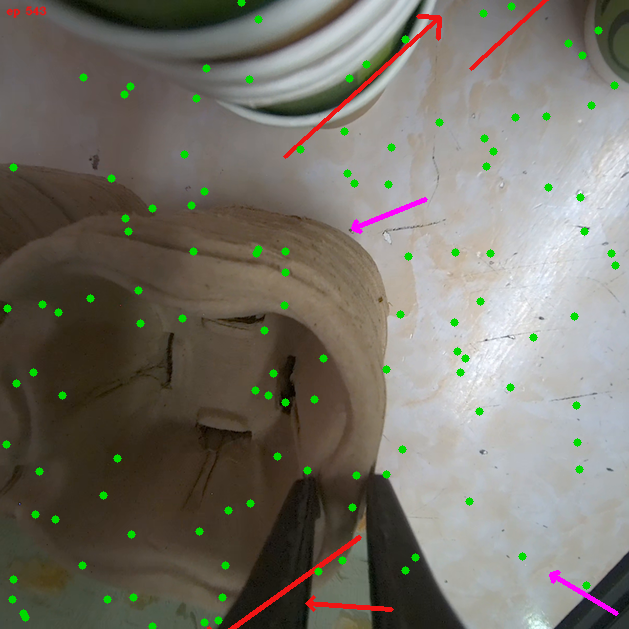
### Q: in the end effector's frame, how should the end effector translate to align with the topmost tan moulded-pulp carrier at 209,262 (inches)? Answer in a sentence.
In the plane normal to the approach direction, the tool must move to align with the topmost tan moulded-pulp carrier at 209,262 by 1.1 inches to the left and 2.4 inches up.

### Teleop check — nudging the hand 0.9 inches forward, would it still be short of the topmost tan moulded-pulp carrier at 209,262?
no

